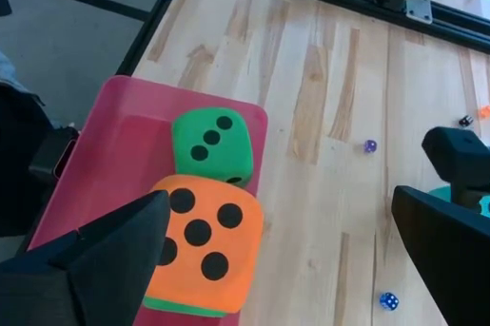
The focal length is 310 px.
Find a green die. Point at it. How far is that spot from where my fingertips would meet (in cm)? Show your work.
Where the fingertips would meet: at (289, 206), depth ≈ 10.9 cm
Green die: at (210, 136), depth ≈ 31.3 cm
Forward = object depth − fingertip depth = 31.3 − 10.9 = 20.4 cm
Right of the fingertips ≈ -5.9 cm
Down from the fingertips ≈ -3.6 cm
Straight-line distance = √(forward² + right² + down²) = √(20.4² + (-5.9)² + (-3.6)²) = 21.5 cm
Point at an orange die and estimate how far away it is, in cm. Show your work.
Location: (205, 269)
Opposite edges: (191, 305), (212, 179)
Size in pixels = √((212 − 191)² + (305 − 179)²) = 128 px
Real size ≈ 7.8 cm
Depth = focal length × real size ÷ size in pixels = 310 × 7.8 ÷ 128 = 18.9 cm
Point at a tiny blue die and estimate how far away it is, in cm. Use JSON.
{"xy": [388, 300], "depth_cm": 35.0}
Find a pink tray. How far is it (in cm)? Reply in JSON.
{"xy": [122, 159], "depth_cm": 37.0}
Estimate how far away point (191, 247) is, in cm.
19.1
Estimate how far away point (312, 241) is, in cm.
37.1
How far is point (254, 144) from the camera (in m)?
0.361
